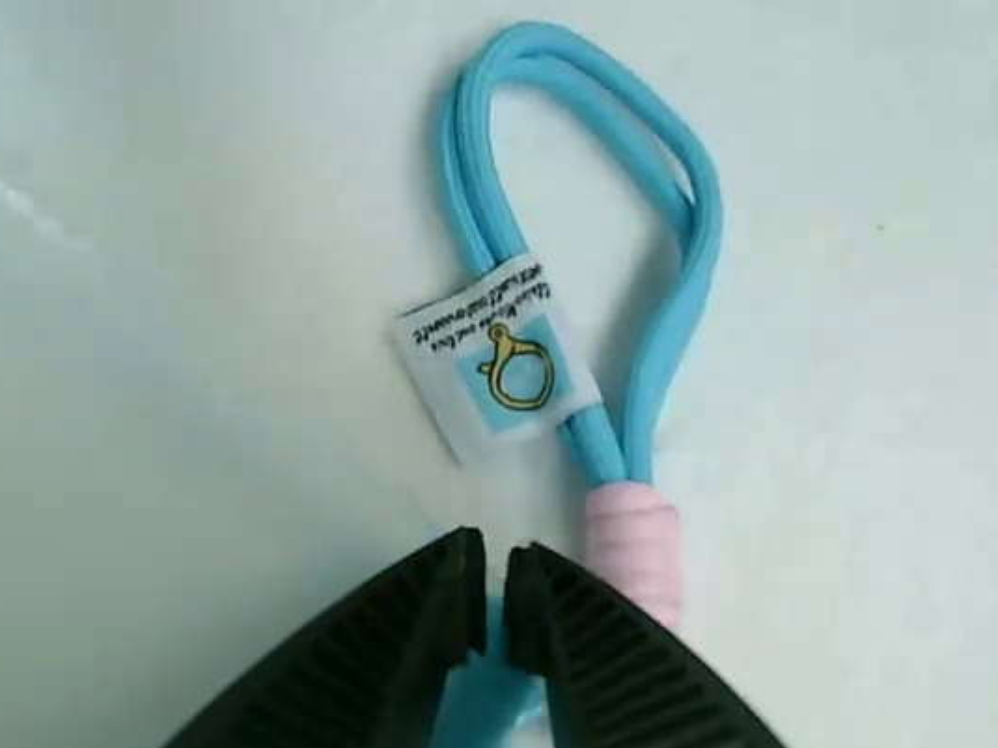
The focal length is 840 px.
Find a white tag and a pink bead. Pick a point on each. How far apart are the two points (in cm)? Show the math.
White tag: at (500, 374), depth: about 15.5 cm
Pink bead: at (633, 526), depth: about 15.0 cm
Difference in the image plane: about 3.6 cm
Depth difference = 15.5 - 15.0 = 0.5 cm
Total distance = sqrt(difference in the image plane^2 + depth difference^2) = sqrt(3.6^2 + 0.5^2) = 3.6 cm
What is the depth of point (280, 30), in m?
0.155
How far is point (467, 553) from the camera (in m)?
0.129
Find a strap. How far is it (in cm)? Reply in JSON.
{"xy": [545, 56], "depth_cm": 16.4}
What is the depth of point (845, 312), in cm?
16.7
